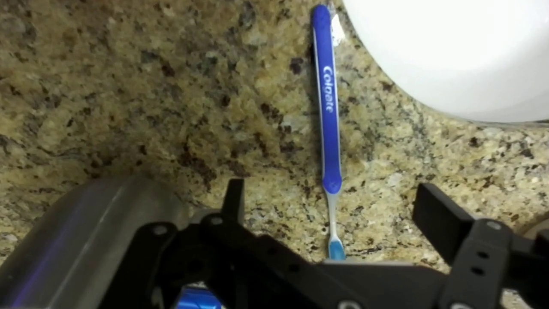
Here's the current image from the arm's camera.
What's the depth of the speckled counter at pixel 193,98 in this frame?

approximately 7.3in

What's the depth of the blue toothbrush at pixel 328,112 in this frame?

approximately 7.0in

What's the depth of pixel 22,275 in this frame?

approximately 5.2in

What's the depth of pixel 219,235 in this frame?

approximately 4.2in

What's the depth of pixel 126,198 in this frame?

approximately 7.0in

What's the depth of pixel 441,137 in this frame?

approximately 7.9in

